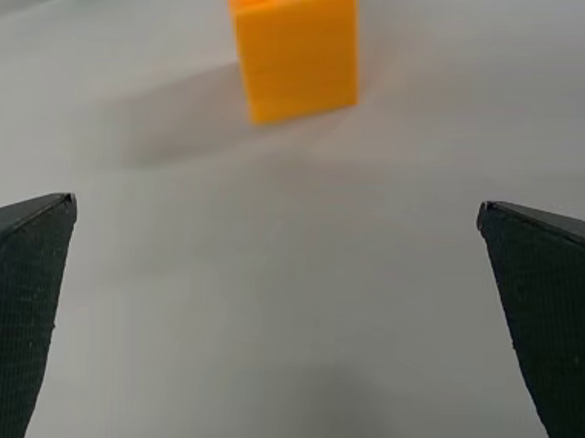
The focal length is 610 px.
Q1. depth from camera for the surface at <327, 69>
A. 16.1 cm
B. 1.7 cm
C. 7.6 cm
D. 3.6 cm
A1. A.

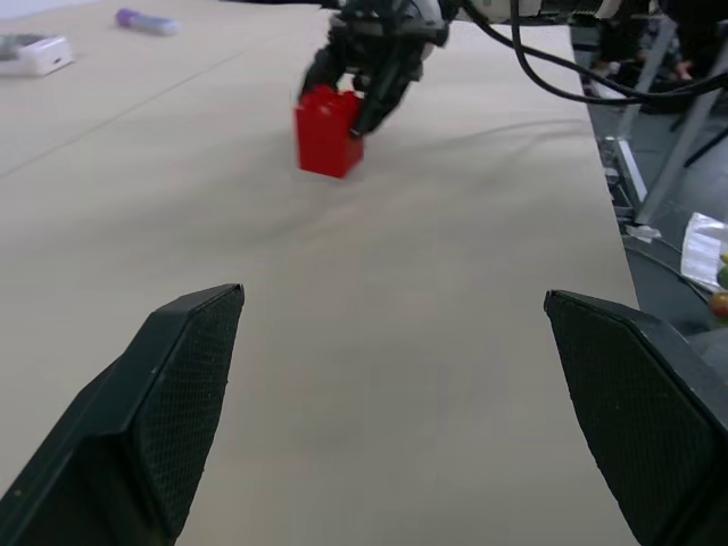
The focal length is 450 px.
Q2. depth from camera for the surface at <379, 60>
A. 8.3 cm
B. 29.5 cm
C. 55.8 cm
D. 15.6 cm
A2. B.

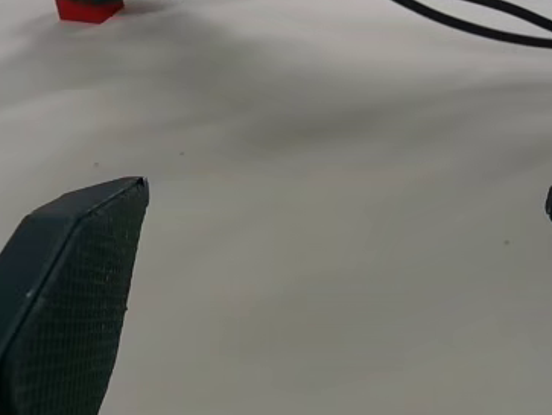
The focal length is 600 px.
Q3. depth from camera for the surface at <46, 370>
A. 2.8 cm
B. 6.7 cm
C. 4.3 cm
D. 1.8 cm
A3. B.

